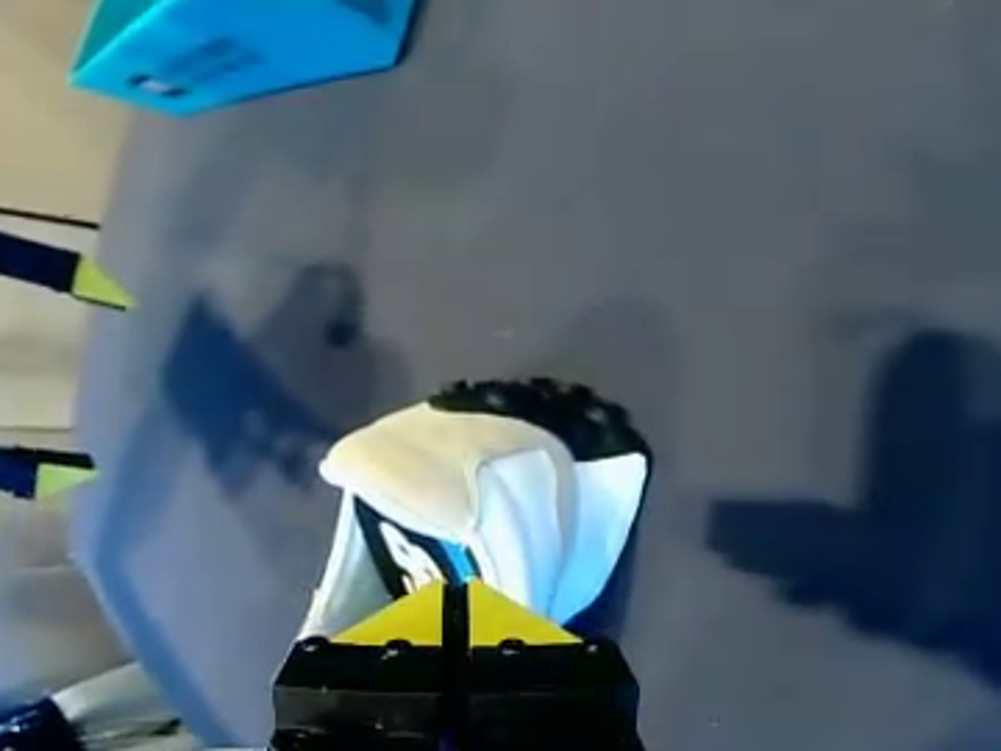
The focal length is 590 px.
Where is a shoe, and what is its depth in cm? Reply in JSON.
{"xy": [504, 482], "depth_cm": 18.1}
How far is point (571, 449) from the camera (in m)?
0.213
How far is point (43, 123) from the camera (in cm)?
116.7
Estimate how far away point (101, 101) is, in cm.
129.9
